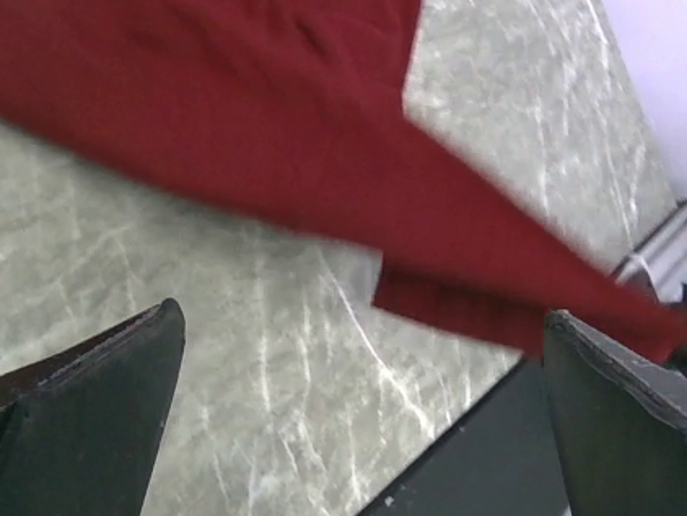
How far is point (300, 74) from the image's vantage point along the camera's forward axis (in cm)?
33.8

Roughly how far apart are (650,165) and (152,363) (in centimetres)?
70.3

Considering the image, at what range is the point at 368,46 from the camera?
43.8 centimetres

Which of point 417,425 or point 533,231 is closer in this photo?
point 533,231

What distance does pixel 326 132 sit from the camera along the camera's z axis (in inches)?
12.85

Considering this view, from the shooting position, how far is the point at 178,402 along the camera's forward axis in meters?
0.320

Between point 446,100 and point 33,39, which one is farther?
point 446,100

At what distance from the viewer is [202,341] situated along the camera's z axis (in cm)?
33.3

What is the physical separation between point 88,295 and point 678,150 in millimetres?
699

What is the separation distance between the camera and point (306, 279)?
0.380 meters

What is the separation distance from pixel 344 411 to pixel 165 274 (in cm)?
13.3

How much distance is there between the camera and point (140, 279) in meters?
0.319

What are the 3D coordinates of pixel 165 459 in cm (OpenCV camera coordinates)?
(-8.4, 9.6, 31.0)

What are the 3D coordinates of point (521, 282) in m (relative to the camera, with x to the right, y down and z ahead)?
(0.075, 0.010, 0.265)

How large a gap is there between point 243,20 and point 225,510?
0.856 ft

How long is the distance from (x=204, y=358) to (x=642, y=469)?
0.269 meters

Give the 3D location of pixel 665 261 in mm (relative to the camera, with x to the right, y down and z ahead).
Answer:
(353, 4, 676)

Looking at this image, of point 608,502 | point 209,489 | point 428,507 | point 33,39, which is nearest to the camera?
point 608,502

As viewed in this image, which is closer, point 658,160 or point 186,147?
point 186,147

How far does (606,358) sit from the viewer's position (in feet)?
0.352

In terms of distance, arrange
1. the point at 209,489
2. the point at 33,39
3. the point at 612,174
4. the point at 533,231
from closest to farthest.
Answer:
the point at 533,231
the point at 33,39
the point at 209,489
the point at 612,174

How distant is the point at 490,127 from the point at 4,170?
0.366 meters

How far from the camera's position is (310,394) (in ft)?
1.205
